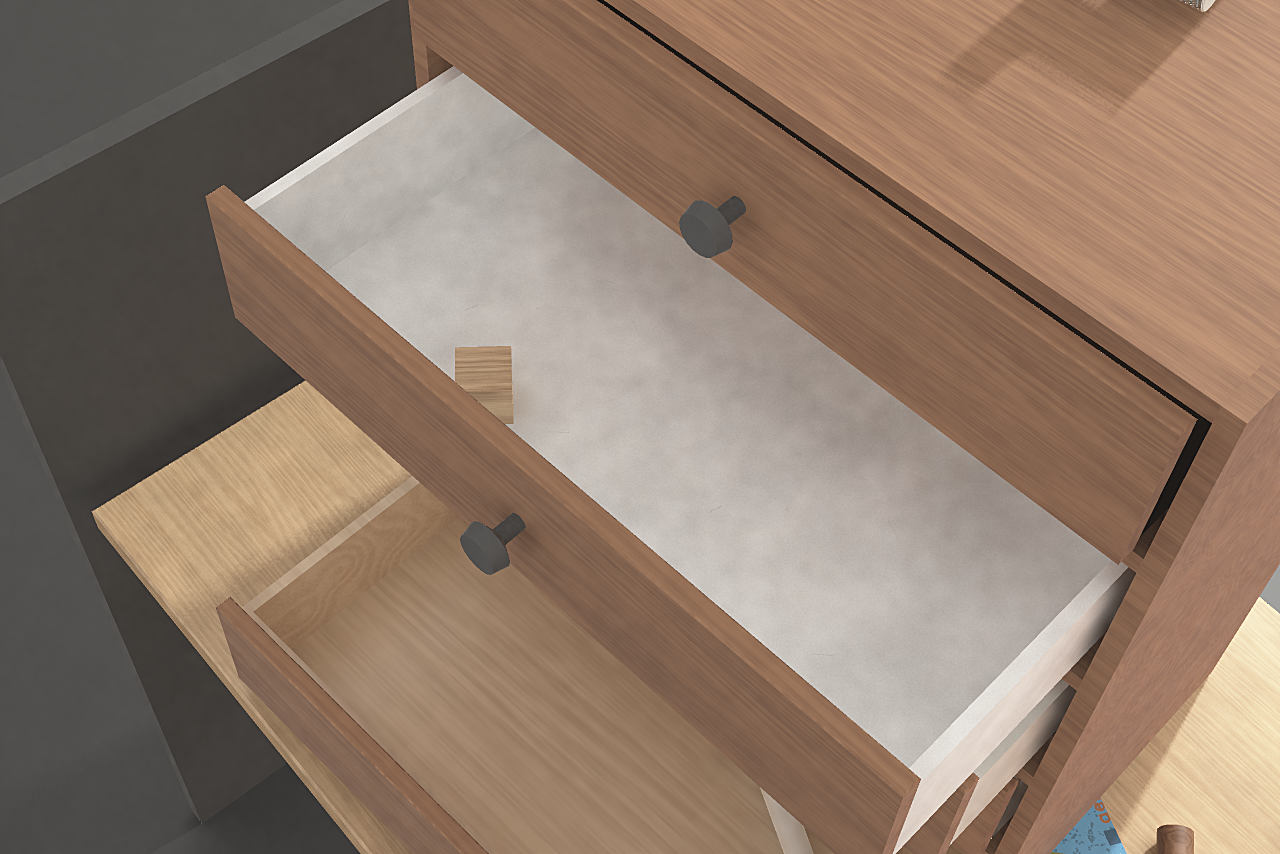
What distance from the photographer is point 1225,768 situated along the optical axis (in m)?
1.263

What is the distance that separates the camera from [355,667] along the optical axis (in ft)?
4.163

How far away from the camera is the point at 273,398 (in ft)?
4.841

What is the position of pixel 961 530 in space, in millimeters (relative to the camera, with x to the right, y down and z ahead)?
(169, 54, 936)

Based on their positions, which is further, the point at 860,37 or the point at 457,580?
the point at 457,580

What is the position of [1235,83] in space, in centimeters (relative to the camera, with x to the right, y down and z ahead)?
(26.9, -15.5, 80.6)

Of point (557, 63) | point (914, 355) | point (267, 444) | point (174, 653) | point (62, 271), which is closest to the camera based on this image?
point (914, 355)

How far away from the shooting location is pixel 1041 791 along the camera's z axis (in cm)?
98.8

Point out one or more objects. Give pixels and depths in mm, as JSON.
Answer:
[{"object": "cube", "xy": [487, 378], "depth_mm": 946}]

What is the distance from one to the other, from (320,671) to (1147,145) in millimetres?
725

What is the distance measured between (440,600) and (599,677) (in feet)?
0.433

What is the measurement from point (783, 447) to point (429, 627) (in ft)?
1.381

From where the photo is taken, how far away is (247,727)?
5.967ft

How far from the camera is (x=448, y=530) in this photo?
1.337 m

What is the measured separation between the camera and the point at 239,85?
121.2 cm

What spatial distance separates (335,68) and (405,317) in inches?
13.12

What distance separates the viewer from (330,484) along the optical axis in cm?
137.8

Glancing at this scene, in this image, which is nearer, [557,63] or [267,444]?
[557,63]
